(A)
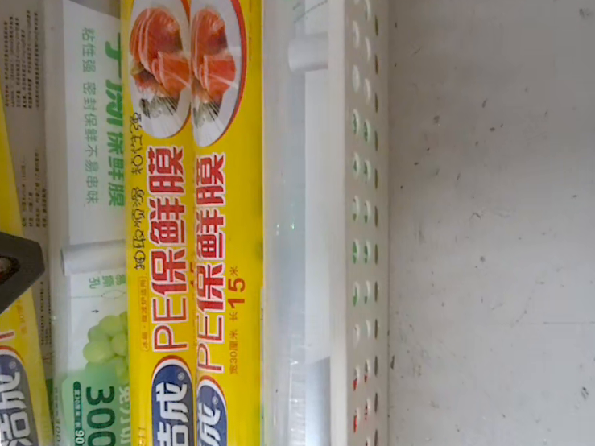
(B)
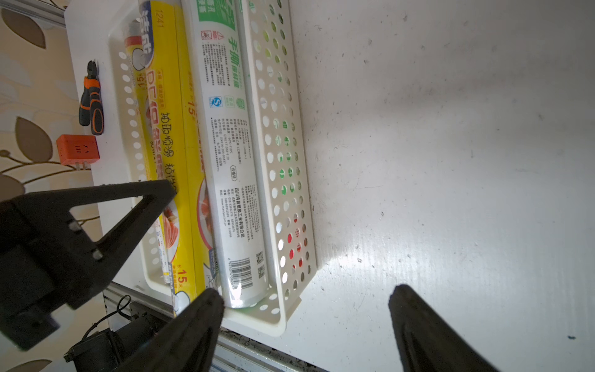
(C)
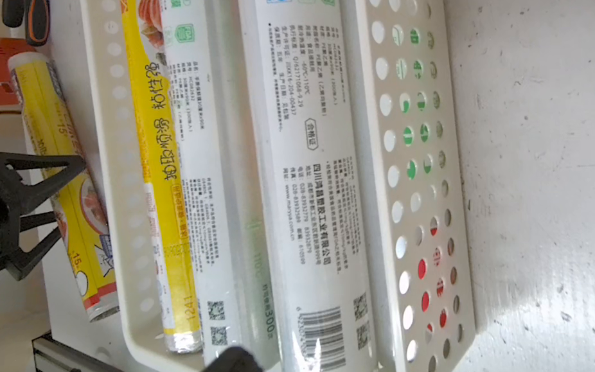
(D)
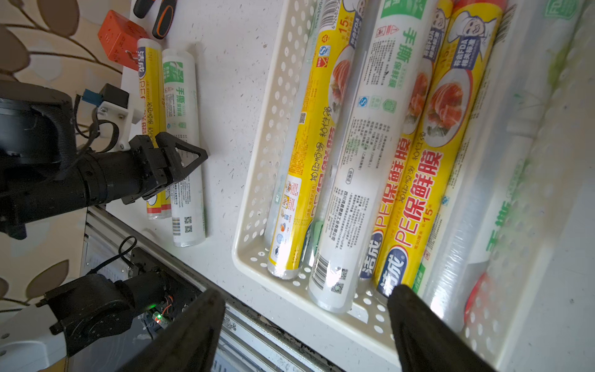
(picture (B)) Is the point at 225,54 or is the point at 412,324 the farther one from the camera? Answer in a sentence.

The point at 225,54 lies farther out.

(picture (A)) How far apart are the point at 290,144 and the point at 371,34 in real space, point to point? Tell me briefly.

Around 49 mm, point to point.

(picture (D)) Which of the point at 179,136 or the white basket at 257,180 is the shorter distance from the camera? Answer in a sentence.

That's the white basket at 257,180.

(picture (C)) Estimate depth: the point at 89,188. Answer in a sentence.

It's about 553 mm away.

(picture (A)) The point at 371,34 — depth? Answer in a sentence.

The camera is 219 mm from the point at 371,34.

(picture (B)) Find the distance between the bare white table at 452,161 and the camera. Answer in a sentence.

I'd say 175 mm.

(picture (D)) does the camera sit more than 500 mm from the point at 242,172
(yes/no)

no

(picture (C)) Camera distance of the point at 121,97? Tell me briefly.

Around 373 mm.

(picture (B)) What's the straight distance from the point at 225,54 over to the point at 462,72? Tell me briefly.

Roughly 196 mm.

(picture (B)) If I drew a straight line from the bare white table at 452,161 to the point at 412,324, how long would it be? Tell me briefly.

Somewhere around 145 mm.

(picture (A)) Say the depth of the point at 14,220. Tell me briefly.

Somewhere near 260 mm.

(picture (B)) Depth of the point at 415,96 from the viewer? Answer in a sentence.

The camera is 182 mm from the point at 415,96.

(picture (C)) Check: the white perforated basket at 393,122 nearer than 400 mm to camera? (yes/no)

yes

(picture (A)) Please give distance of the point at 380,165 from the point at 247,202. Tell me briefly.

59 mm

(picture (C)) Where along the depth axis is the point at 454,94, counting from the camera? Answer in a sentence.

The point at 454,94 sits about 225 mm away.

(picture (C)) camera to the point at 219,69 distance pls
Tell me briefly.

Depth: 256 mm.

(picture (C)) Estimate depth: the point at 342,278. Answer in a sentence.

I'd estimate 208 mm.

